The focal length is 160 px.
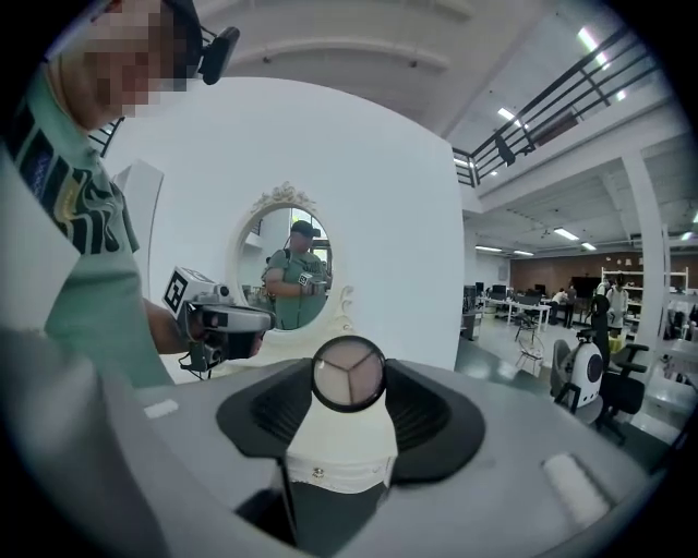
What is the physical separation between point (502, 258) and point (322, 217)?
635.9 cm

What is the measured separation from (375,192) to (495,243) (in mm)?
4832

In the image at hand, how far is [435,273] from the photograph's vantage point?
72.8 cm

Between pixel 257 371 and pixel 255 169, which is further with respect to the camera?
pixel 255 169

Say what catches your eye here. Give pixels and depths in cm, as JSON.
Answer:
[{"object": "round compact", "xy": [349, 373], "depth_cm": 9.9}]

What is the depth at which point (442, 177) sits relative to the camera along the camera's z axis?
73.8 cm

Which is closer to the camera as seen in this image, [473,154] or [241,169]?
[241,169]

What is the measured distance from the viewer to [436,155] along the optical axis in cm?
73.8

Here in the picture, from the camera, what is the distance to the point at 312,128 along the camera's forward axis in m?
0.659

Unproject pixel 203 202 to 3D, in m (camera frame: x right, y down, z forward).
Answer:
(-0.714, -0.371, 0.606)

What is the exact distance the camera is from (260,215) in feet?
2.149

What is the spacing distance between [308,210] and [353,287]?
377 mm

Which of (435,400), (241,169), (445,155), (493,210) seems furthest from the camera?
(493,210)

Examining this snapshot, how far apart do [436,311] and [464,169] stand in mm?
3248

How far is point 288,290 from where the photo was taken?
0.699m

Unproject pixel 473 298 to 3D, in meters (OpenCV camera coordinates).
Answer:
(2.888, 0.471, 3.286)

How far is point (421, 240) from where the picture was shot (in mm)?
718

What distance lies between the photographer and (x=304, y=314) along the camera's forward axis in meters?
0.700
